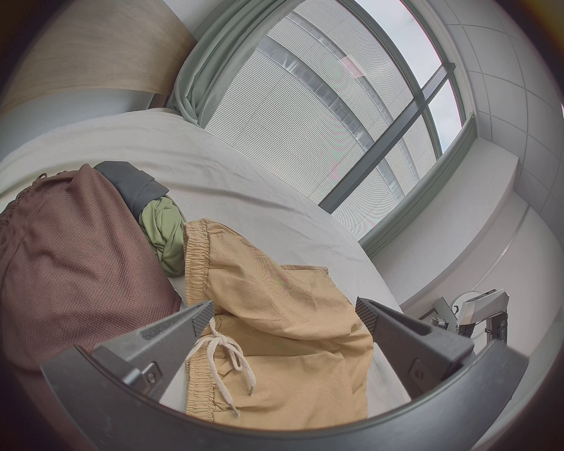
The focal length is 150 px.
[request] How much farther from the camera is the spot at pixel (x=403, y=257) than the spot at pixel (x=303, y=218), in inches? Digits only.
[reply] 32.5
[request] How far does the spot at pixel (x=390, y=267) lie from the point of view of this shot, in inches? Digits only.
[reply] 66.8
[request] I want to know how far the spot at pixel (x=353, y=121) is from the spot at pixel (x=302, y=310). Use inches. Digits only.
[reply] 57.1
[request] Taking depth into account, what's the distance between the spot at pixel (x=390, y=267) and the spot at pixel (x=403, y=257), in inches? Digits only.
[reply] 8.4
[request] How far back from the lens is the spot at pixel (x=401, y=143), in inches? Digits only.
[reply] 45.4
